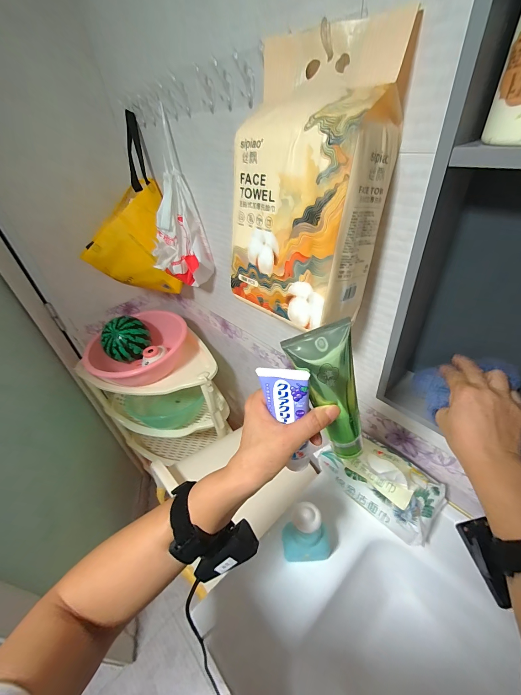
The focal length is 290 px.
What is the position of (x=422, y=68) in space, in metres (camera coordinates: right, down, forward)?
(0.171, -0.295, 0.302)

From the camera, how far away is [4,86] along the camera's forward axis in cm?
67.4

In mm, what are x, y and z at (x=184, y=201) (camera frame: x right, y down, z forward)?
(-188, -359, 705)

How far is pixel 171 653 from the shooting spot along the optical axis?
1.027m

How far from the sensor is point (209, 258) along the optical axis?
786 mm

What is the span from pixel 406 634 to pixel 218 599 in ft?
1.201

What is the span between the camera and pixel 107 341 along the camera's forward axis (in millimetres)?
904

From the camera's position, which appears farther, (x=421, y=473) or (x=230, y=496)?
(x=421, y=473)

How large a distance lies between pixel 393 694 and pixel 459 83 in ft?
2.814

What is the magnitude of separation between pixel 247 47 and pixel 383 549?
3.076 feet

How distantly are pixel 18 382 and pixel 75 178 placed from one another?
0.654 m

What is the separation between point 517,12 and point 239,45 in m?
0.385

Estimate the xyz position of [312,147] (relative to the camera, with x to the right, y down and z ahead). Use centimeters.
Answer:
(5.9, -22.7, 32.4)

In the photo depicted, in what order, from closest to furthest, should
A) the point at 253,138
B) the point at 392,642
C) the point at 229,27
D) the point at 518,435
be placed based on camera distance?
the point at 518,435 < the point at 253,138 < the point at 229,27 < the point at 392,642

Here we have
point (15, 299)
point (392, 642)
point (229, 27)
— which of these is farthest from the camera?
point (15, 299)

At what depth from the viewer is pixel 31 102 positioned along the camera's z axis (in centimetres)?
73.1

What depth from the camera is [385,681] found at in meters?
0.508

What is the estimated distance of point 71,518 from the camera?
3.386 feet

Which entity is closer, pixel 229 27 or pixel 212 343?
pixel 229 27

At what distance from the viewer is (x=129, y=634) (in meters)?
0.997

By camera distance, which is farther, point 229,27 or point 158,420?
point 158,420

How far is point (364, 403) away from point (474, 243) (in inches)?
13.58

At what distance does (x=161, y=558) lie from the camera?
0.272m
